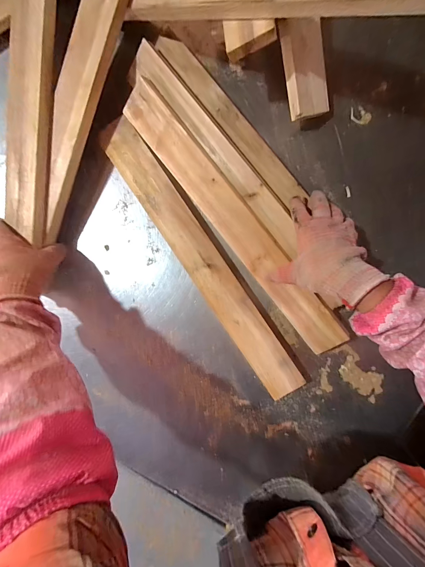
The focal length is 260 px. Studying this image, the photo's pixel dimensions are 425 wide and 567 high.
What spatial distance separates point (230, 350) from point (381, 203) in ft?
1.102

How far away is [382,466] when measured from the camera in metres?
0.249

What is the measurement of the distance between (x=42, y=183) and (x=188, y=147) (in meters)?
0.222

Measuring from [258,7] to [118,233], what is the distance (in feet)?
1.116

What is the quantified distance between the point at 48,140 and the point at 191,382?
43.7cm

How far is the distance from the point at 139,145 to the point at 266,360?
393 millimetres

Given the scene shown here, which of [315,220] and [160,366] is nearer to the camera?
[315,220]

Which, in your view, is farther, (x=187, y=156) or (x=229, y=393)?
(x=229, y=393)

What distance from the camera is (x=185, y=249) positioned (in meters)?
0.407

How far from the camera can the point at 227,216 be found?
15.45 inches

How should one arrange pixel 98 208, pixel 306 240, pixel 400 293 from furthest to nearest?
pixel 98 208 → pixel 306 240 → pixel 400 293

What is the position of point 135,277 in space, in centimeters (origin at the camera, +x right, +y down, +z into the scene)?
(-13.0, -1.0, 43.7)

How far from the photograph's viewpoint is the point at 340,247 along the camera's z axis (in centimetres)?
32.7

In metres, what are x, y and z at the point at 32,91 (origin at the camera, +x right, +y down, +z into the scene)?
(-0.249, -0.266, 0.358)

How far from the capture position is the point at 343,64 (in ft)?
1.325

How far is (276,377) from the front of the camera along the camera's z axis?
41.5 cm

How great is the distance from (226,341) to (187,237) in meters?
0.183

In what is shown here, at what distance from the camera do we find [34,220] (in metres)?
0.383

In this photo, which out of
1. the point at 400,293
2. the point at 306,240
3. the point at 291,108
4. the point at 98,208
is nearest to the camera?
the point at 400,293

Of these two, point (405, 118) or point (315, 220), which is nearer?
point (315, 220)

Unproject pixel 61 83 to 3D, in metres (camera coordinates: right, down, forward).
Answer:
(-0.215, -0.285, 0.369)

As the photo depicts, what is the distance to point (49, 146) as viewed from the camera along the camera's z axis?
0.383 meters

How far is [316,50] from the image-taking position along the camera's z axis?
0.364 meters
